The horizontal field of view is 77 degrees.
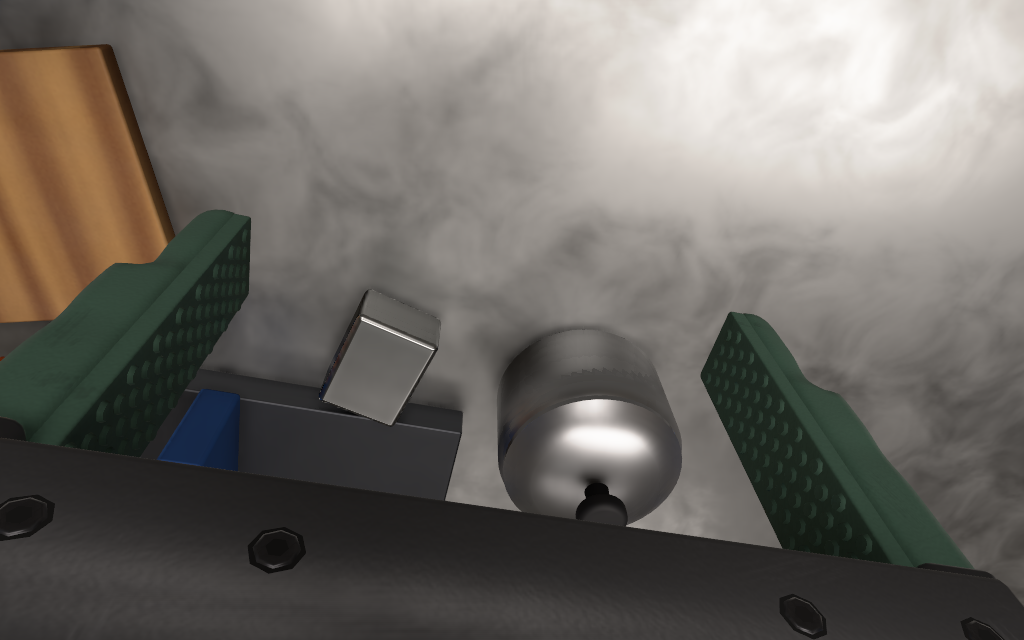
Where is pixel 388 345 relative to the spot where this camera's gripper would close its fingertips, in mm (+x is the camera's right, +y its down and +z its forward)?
(-73, 20, 253)

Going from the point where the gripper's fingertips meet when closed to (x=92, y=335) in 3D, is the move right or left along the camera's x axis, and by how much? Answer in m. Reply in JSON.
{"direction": "left", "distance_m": 0.056}

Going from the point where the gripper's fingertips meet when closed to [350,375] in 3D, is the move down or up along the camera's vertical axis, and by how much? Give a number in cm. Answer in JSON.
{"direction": "down", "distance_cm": 4.0}

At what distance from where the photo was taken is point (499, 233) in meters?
0.411

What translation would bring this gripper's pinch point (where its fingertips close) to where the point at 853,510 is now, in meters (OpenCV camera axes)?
(0.058, 0.034, -0.050)

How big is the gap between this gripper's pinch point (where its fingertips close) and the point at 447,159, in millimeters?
253

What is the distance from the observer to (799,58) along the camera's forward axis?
36.3 centimetres

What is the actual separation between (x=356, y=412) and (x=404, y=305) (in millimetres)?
79

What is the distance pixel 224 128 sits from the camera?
1.221ft

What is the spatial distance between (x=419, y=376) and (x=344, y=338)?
0.055 m

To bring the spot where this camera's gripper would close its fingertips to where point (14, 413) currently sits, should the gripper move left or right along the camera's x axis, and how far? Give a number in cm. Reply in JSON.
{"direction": "left", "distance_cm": 5.6}

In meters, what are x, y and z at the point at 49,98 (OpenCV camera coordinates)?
(-0.248, -0.119, 0.348)

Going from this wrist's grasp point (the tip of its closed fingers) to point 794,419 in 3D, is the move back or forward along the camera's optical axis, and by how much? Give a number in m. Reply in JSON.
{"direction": "back", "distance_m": 0.031}

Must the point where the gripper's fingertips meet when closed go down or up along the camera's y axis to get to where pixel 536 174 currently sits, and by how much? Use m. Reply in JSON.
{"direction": "up", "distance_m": 0.084}

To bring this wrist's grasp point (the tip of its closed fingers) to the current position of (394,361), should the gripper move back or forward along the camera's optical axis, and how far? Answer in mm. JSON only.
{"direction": "forward", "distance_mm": 260}

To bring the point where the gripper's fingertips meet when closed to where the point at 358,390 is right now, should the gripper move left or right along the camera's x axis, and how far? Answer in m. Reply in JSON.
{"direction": "left", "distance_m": 0.096}

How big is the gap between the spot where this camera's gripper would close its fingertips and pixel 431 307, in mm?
288

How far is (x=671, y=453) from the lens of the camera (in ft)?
1.309

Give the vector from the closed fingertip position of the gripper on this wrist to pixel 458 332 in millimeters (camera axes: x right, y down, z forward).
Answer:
(-33, 13, 295)

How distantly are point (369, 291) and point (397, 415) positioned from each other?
0.085 metres
